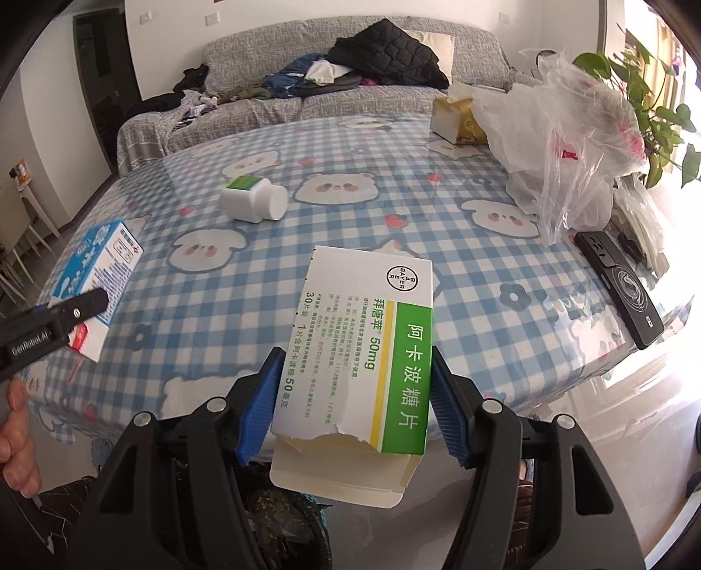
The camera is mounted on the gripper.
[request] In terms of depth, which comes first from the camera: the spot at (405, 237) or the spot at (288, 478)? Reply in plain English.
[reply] Comparing the spot at (405, 237) with the spot at (288, 478), the nearer to the camera is the spot at (288, 478).
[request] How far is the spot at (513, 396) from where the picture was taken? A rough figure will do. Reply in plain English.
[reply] Judging by eye, the spot at (513, 396) is 15 centimetres from the camera.
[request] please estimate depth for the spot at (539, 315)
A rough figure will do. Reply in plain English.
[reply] The estimated depth of the spot at (539, 315) from the camera is 19 centimetres.
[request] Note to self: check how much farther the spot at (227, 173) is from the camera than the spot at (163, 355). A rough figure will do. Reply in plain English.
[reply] The distance from the camera to the spot at (227, 173) exceeds that to the spot at (163, 355) by 19 centimetres.
